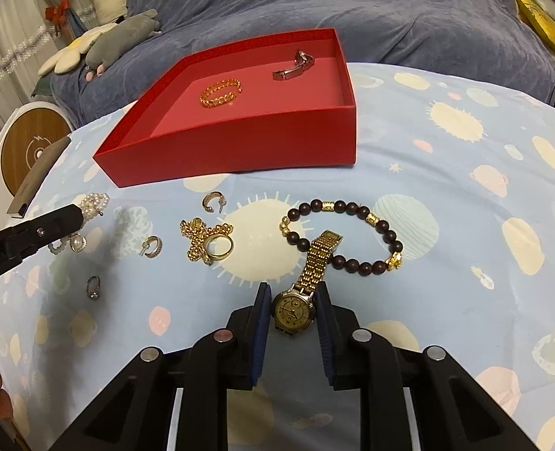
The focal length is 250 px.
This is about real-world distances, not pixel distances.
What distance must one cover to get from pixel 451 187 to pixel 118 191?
0.309 metres

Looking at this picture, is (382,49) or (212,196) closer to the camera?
(212,196)

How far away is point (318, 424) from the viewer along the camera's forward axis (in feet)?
0.299

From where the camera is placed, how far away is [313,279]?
128 mm

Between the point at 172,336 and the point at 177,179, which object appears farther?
the point at 177,179

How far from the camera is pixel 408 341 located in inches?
4.18

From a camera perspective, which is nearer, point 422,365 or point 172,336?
point 422,365

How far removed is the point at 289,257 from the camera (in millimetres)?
148

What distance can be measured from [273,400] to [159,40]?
1.146m

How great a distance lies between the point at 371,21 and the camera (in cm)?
49.1

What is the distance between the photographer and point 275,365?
0.115m

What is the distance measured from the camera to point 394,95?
22.2 centimetres

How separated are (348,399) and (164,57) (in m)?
0.979

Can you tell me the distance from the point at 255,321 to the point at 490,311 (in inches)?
5.31

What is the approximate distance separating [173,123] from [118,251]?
0.175 metres

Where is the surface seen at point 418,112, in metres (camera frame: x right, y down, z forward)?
(0.141, -0.115, 0.201)

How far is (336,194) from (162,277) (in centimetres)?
13.4

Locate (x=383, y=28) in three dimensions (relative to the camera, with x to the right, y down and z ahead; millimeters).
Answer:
(293, -567, 491)

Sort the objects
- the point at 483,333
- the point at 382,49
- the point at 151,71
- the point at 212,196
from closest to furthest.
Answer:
1. the point at 483,333
2. the point at 212,196
3. the point at 382,49
4. the point at 151,71

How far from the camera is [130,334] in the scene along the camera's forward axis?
13.8 centimetres

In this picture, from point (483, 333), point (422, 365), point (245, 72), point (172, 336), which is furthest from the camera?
point (245, 72)

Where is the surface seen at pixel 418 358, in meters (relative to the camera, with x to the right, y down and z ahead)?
(0.048, 0.047, 0.067)

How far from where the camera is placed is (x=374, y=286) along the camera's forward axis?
127 mm
